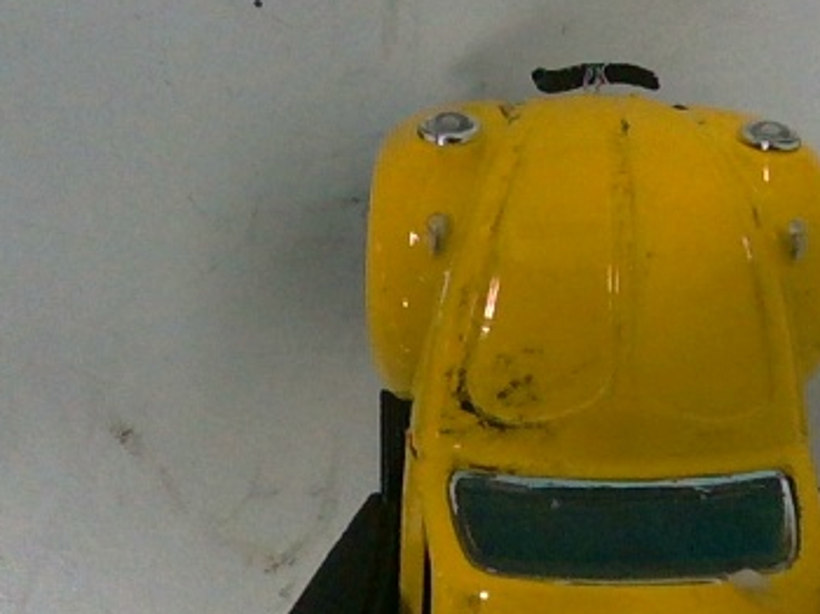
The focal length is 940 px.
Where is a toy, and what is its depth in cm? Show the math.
Pixel: (607, 275)
Edges: (406, 472), (811, 472)
Apparent span = 811 - 406 = 405 px
Physical span: about 3.5 cm
Distance = focal length * physical span / apparent span = 940 * 3.5 / 405 = 8.1 cm
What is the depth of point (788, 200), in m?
0.084
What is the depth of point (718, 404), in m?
0.080
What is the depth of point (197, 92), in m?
0.106
